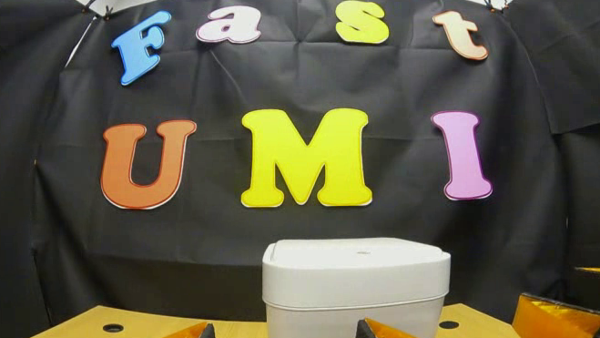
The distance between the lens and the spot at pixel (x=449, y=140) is 0.737 metres.
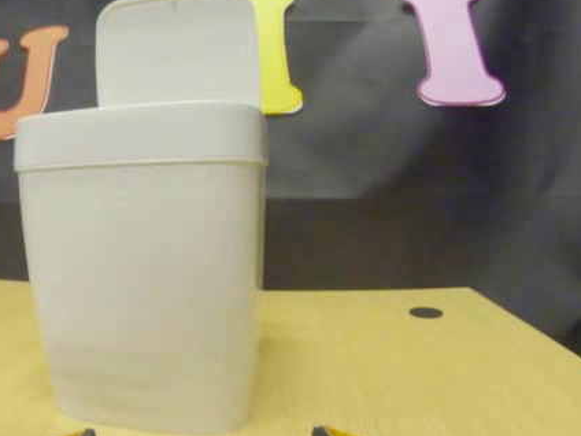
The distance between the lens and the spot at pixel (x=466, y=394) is 0.381 metres.
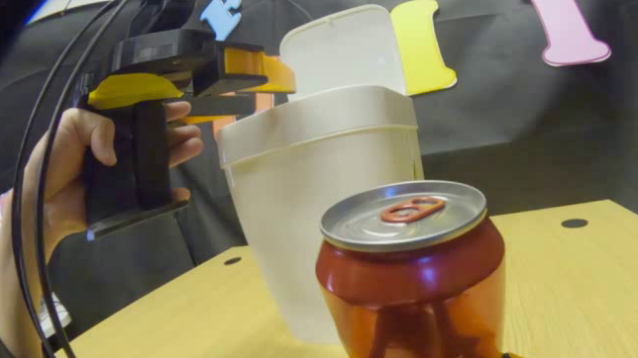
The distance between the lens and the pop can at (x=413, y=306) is 0.074 metres.
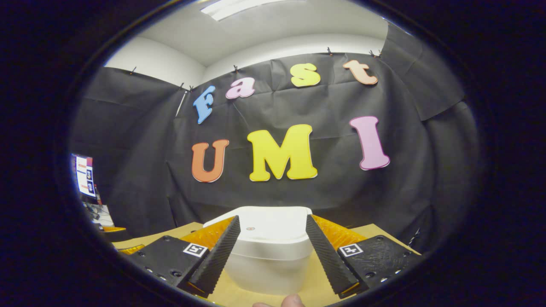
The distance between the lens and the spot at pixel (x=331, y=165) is 0.599 metres.
